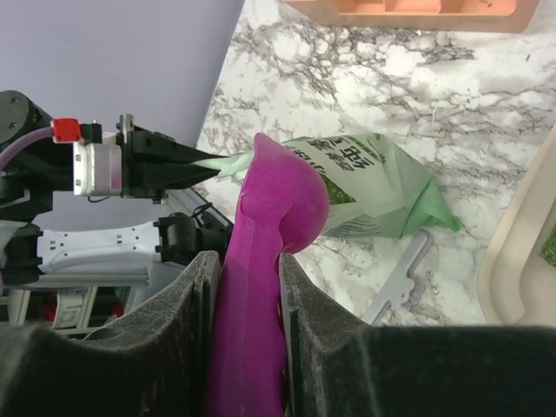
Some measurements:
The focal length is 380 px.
Depth estimate for the point at (147, 73), please. Round it. Use a full sentence.
From the viewpoint of this photo, the point at (147, 73) is 82 cm away.
How far from the camera would you say the point at (502, 185) is? Round it. Use a full sentence.
The estimated depth of the point at (502, 185) from the camera is 41 cm.
How far is the point at (274, 116) to the point at (7, 118)? Round it. Use a full sentence.
The straight-line distance between the point at (274, 116) and the point at (7, 118) is 46 cm.
For this image, determine the depth of the point at (162, 110). Round it. Use a full sentence.
The estimated depth of the point at (162, 110) from the camera is 87 cm.
Is the point at (69, 79) or is the point at (182, 83) the farther one from the camera? Use a full sentence.
Between the point at (69, 79) and the point at (182, 83), the greater distance from the camera belongs to the point at (182, 83).
